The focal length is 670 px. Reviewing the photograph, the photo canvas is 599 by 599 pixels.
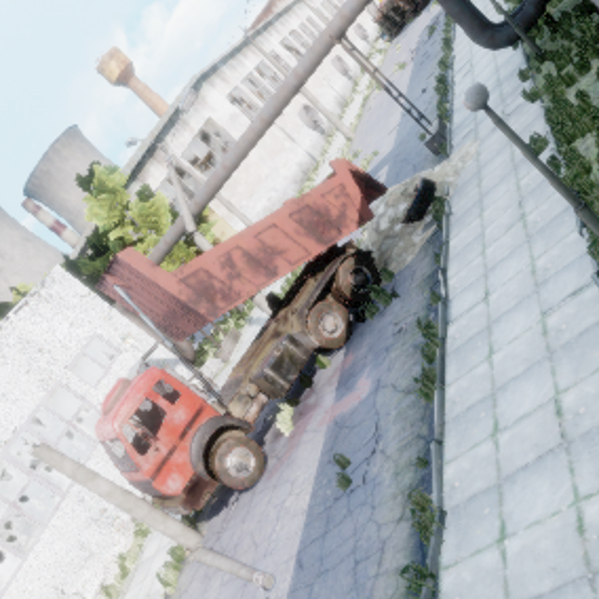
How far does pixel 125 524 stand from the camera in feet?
71.5

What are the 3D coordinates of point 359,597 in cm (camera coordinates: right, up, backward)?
(87, -431, -919)

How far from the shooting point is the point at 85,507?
21.2m

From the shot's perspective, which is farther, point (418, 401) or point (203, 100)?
point (203, 100)

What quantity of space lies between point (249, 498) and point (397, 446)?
17.6 ft

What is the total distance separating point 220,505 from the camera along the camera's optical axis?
54.8 ft

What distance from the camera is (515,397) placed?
980cm

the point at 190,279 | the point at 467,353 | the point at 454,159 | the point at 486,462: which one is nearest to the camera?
the point at 486,462

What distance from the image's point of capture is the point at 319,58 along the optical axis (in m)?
23.2

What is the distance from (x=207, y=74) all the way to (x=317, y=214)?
109 ft

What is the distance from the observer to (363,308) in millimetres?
17421

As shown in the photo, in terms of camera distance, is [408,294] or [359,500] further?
[408,294]

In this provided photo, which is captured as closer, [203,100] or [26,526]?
[26,526]

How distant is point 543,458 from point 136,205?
27.4 m

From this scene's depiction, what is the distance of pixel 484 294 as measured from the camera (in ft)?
43.1

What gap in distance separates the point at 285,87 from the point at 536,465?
59.7 ft

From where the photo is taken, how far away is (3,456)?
20.5 meters

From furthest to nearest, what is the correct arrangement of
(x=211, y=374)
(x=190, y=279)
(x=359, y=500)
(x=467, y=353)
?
1. (x=211, y=374)
2. (x=190, y=279)
3. (x=467, y=353)
4. (x=359, y=500)

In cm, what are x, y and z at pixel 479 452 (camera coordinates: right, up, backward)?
(256, -222, -950)

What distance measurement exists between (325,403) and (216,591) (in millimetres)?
5028

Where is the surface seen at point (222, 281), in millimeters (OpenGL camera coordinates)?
(-1865, 325, -16414)

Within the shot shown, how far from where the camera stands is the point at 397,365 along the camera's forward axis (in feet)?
46.2

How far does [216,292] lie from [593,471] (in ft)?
34.4
